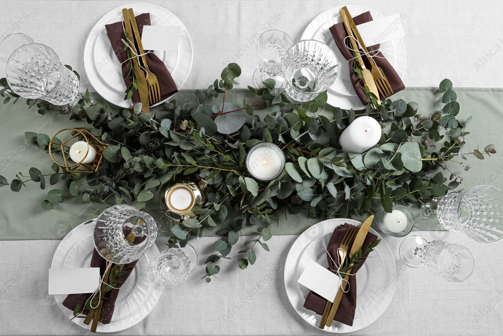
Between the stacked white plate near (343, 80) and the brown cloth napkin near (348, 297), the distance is 44.5 centimeters.
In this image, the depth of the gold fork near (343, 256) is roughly 72.5 centimeters.
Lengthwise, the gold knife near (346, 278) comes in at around 23.9 centimeters.
